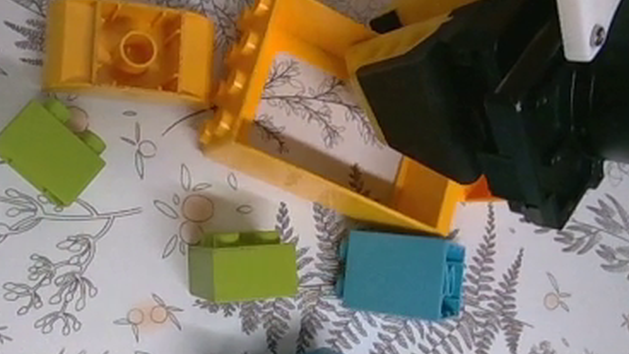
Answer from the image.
To bring the blue block at <400, 272> to the upturned orange-yellow brick at <130, 47>, should the robot move it toward the left or the right side of the image? Answer: left
Looking at the gripper camera image, is the blue block at <400, 272> wider than 2.2 inches? True or false? Answer: false
Relative to the photo, should the blue block at <400, 272> be pushed down or up so it arrives at the upturned orange-yellow brick at <130, 47>? Answer: up
